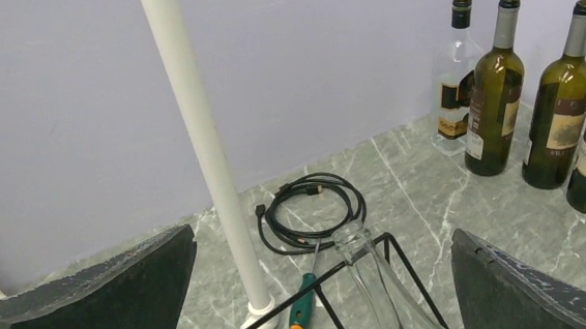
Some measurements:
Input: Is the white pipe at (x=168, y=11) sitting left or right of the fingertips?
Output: Left, judging by the image.
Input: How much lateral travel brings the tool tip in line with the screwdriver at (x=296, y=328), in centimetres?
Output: From here, 4.9 centimetres to the left.
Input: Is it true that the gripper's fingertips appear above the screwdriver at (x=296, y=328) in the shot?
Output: Yes.
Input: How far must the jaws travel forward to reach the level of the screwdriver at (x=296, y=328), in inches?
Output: The screwdriver at (x=296, y=328) is 5.2 inches ahead.
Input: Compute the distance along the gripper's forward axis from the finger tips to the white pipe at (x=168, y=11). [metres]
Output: 0.223 metres in the pointing direction.
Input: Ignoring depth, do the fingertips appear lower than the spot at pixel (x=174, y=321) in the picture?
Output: No.
